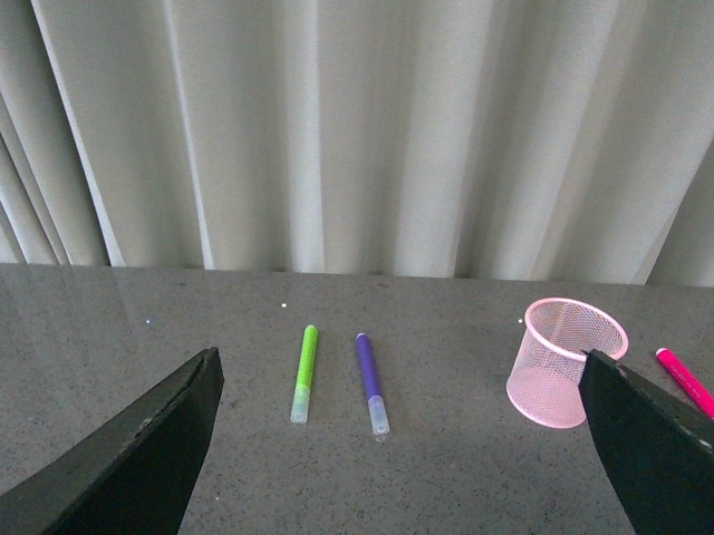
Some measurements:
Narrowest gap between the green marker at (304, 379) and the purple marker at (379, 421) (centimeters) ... 4
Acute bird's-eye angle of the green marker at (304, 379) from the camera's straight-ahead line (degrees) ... 0
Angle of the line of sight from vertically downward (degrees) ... 60
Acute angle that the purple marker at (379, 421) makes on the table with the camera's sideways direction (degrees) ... 82
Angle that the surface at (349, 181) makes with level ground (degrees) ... 86
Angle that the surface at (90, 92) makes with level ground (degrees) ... 86
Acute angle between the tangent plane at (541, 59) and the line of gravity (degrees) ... 4
